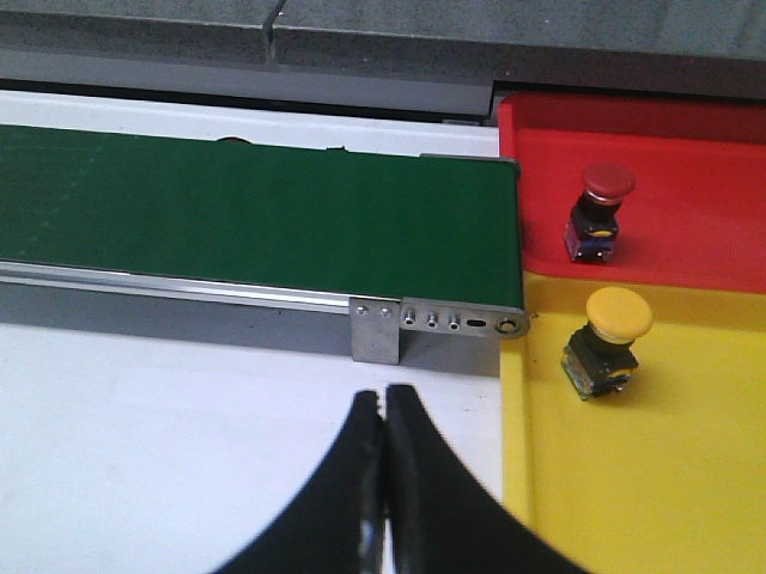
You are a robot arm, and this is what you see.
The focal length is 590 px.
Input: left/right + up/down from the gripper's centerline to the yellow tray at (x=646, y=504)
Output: 15.3 centimetres right, 17.8 centimetres down
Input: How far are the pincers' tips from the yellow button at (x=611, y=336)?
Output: Around 26.6 centimetres
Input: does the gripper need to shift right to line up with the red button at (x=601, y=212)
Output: Yes
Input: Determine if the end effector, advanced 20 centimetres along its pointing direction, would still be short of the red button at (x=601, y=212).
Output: Yes
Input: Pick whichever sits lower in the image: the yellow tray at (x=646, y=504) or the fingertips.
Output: The yellow tray at (x=646, y=504)
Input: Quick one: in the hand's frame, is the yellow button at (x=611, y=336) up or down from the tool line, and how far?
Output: 8.5 centimetres down
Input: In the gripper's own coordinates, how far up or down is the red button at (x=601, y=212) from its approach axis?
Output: 4.2 centimetres down
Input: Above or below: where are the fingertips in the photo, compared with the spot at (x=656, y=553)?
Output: Above
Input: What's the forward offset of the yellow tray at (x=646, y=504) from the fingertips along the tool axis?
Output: Around 18.2 centimetres
